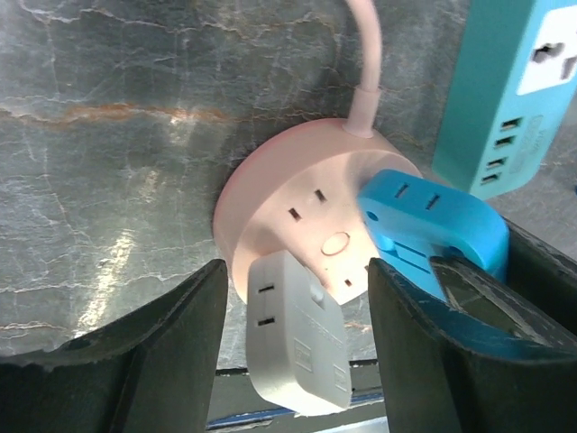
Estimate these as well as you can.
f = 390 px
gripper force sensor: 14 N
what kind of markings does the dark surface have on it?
light cracks and veins
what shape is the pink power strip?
it's round, like a thick disc.
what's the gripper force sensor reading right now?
it's reading 14 N.
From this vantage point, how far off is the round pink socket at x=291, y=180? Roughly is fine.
15 cm.
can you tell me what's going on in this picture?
a gripper with black fingers is over a round pink power socket on a dark cracked-looking surface, with white and blue adapters around it.
